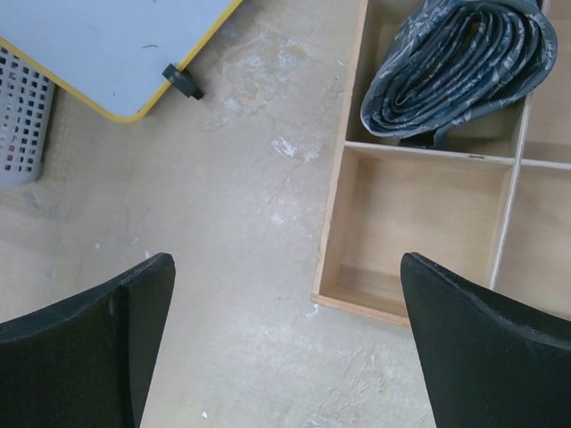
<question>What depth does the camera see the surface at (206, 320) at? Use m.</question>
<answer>Approximately 0.36 meters.</answer>
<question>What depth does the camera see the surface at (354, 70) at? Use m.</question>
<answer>Approximately 0.27 meters.</answer>
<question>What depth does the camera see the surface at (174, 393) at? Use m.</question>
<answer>Approximately 0.38 meters.</answer>
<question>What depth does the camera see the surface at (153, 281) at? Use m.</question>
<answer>Approximately 0.13 meters.</answer>
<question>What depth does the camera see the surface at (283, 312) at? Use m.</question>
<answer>Approximately 0.33 meters.</answer>
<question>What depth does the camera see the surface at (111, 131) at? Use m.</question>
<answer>Approximately 0.42 meters.</answer>
